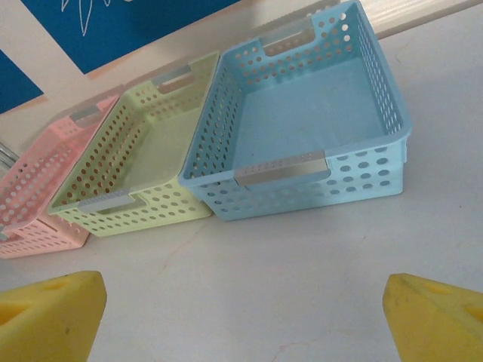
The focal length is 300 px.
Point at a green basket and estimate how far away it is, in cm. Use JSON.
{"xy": [96, 203], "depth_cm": 33.3}
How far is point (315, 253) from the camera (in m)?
0.272
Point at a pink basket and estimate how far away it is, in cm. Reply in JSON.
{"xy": [29, 231], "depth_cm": 39.2}
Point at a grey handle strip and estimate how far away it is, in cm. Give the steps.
Pixel: (312, 162)
Endpoints: (236, 179), (325, 160)
Size in the image = sqrt((325 - 236)**2 + (179 - 160)**2) = 91 px
True size ~ 7.7 cm
Distance = focal length * true size / size in the image = 300 * 7.7 / 91 = 25.4 cm
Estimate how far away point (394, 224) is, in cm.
25.8
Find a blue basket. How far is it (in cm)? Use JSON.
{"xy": [304, 126], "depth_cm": 39.6}
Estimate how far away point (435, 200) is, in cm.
25.6
